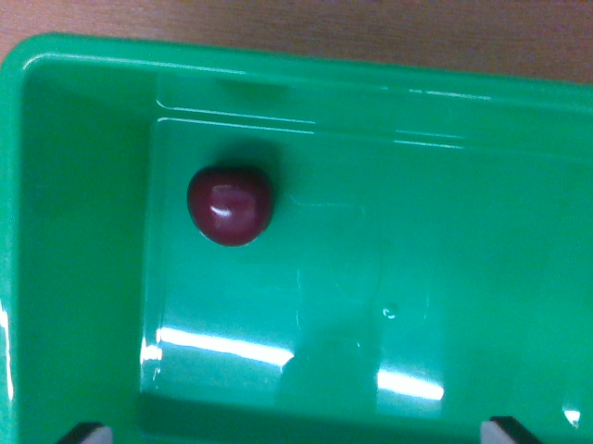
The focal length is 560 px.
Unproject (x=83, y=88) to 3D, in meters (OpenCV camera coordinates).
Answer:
(-0.106, -0.069, 0.280)

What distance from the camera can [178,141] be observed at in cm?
37.5

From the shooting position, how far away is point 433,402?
40.0cm

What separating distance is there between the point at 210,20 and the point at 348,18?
0.09 metres

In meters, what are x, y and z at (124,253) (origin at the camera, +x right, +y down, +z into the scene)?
(-0.112, 0.016, 0.363)

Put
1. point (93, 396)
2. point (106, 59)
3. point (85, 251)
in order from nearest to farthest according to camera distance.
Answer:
point (106, 59), point (85, 251), point (93, 396)

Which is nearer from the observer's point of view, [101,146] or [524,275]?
[101,146]

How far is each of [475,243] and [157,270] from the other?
0.709 ft

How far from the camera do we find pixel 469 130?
12.74 inches

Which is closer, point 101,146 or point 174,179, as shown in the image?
point 101,146

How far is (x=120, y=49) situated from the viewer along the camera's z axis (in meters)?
0.24

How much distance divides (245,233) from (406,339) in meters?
0.14

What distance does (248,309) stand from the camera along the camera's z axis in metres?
0.39

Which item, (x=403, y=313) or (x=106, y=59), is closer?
(x=106, y=59)

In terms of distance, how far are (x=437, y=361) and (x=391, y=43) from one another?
21.5cm

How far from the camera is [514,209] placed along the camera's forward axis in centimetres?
37.5

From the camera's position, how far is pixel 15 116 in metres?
0.25

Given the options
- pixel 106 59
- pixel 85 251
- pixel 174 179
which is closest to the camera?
pixel 106 59

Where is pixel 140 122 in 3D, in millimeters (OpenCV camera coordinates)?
(-101, -68, 361)

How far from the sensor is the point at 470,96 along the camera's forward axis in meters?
0.24

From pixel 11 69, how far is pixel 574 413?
0.40 meters

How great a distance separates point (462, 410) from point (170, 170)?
0.26 m

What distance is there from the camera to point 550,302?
38.5 centimetres
